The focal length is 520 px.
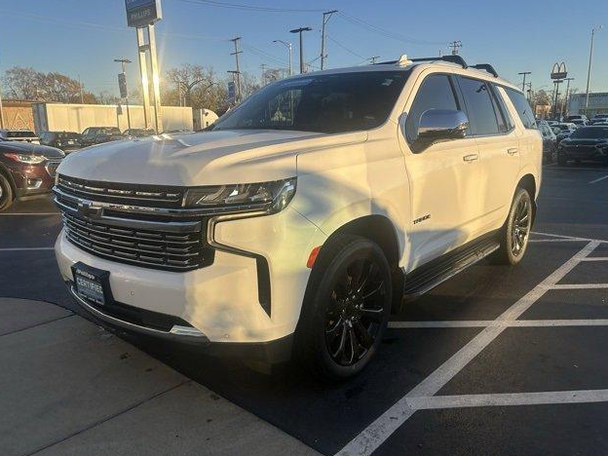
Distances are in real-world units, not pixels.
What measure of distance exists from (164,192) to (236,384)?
138 centimetres

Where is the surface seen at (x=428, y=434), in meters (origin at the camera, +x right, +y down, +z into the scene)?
(0.66, 1.09, 2.76)

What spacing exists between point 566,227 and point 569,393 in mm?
5689

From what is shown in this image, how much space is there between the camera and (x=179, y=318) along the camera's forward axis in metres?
2.62

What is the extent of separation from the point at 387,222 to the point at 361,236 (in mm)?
239

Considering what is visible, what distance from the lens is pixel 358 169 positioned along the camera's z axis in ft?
10.1

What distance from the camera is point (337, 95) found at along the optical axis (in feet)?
13.3

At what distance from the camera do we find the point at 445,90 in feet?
14.1

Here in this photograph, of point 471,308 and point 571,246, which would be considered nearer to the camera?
point 471,308

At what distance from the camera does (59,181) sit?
3.37 meters

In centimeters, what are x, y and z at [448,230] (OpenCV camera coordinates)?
(115, 2, 412)

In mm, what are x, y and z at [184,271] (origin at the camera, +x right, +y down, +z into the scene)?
(-593, 215, 2587)

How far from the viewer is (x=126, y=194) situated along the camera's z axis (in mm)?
2720

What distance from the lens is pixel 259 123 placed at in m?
4.22

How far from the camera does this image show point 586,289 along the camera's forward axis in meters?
5.02

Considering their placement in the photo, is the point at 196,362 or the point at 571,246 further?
the point at 571,246

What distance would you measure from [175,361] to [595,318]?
3386 mm

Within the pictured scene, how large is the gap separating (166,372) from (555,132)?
32624 mm

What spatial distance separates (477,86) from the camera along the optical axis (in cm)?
495

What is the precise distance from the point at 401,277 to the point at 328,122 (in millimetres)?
1274

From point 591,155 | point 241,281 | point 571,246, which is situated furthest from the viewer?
point 591,155

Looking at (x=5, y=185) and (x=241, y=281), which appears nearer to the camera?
(x=241, y=281)

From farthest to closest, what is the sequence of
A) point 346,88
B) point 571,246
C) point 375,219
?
point 571,246 > point 346,88 > point 375,219
